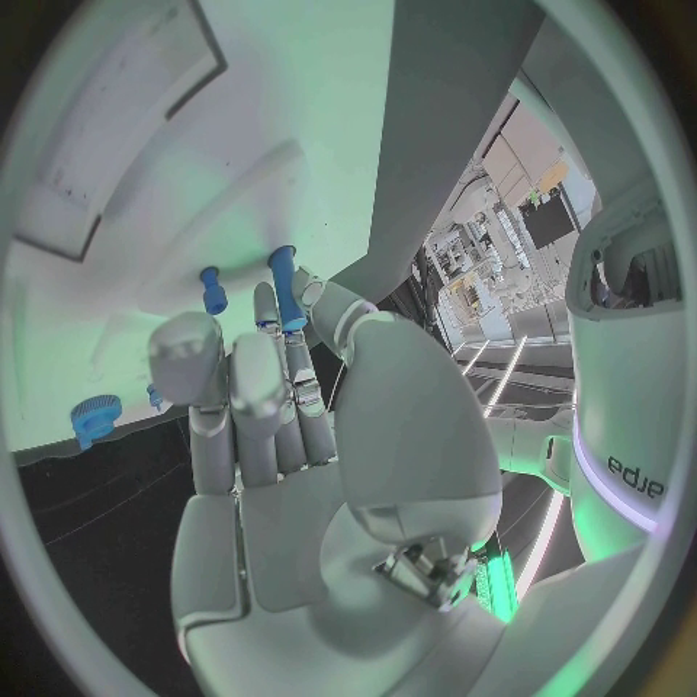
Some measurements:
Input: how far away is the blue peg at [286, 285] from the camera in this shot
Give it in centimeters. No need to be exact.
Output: 12 centimeters
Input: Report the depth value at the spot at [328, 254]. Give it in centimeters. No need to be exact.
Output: 19 centimeters
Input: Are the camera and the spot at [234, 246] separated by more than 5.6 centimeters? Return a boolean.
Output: true
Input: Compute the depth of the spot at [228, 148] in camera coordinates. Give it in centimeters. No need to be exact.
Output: 5 centimeters
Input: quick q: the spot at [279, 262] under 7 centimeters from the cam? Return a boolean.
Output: false
